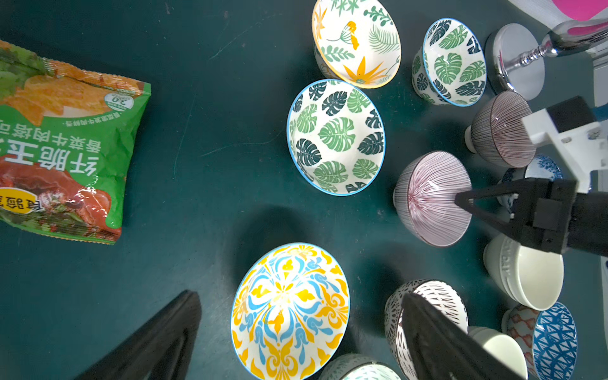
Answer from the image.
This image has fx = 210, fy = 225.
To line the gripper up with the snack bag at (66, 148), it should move 189 millimetres left and 35 millimetres up.
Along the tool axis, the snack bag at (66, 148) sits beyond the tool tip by 102 millimetres.
